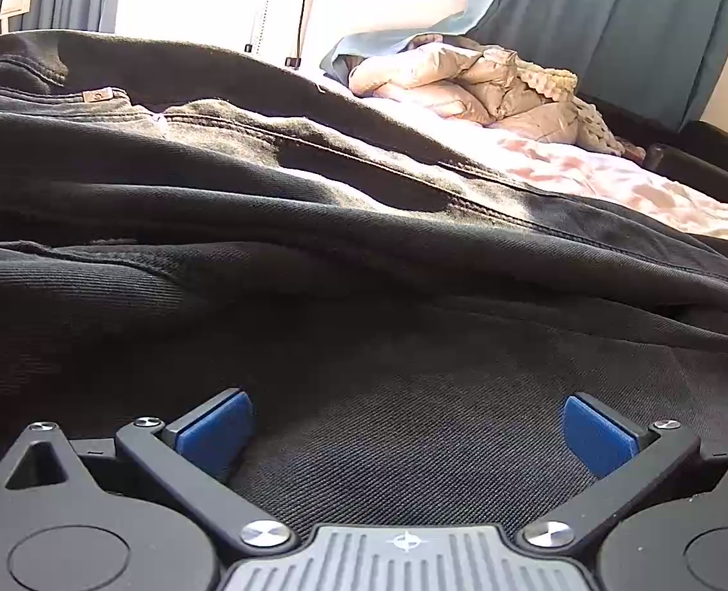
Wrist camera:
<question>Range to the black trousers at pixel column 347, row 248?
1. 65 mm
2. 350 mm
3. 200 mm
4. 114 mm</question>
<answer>3. 200 mm</answer>
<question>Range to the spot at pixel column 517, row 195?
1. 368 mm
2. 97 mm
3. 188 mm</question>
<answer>1. 368 mm</answer>
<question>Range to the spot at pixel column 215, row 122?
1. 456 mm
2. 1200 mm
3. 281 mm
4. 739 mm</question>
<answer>3. 281 mm</answer>
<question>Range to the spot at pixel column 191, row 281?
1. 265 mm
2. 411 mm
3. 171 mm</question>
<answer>3. 171 mm</answer>
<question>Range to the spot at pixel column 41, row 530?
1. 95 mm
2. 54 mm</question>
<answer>2. 54 mm</answer>
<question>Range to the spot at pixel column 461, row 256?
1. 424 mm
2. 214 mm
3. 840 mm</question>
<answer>2. 214 mm</answer>
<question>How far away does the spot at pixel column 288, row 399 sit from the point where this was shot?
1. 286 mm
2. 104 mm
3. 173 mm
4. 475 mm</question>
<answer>3. 173 mm</answer>
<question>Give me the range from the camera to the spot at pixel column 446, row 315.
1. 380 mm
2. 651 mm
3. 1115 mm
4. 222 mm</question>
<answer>4. 222 mm</answer>
